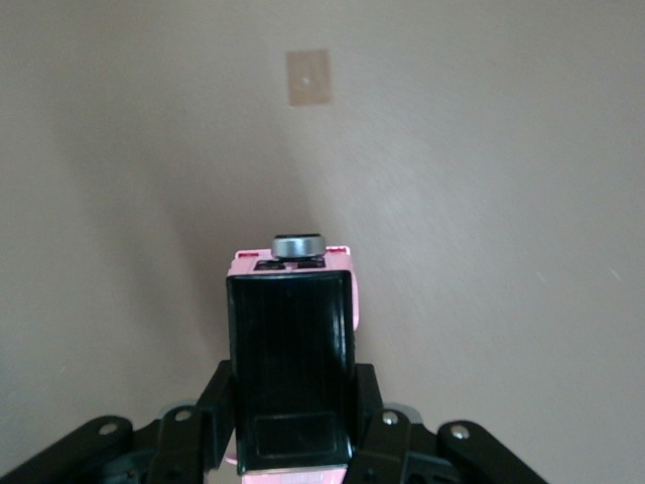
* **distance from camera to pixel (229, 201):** 21.2 centimetres
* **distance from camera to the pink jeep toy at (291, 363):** 13.8 centimetres
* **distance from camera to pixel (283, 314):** 13.6 centimetres
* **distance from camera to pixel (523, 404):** 22.2 centimetres
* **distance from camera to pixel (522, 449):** 22.4 centimetres
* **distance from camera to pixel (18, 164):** 21.0 centimetres
